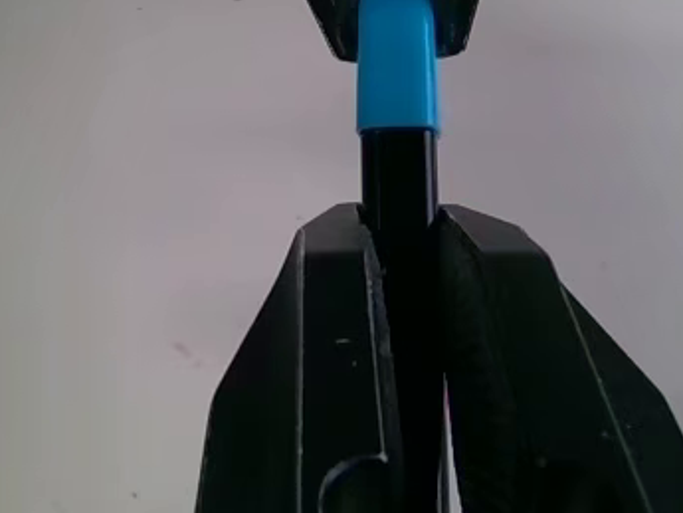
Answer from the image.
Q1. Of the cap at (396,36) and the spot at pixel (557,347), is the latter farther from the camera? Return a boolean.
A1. false

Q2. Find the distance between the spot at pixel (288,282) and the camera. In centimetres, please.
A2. 8.1 centimetres

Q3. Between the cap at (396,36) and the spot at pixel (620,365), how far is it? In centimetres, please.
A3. 4.5 centimetres

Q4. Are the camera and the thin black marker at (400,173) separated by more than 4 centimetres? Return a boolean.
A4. true

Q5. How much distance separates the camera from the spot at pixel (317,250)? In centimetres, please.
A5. 8.4 centimetres

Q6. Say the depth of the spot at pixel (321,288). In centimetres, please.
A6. 7.7 centimetres

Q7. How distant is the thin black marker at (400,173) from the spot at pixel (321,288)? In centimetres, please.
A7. 2.1 centimetres

